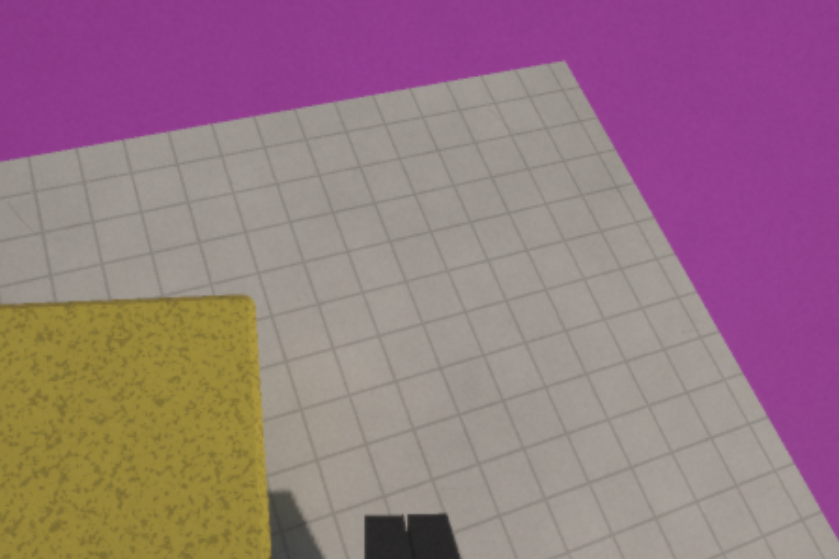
How far do I need to slide sideways to line up with the sponge?
Answer:
left 3 inches
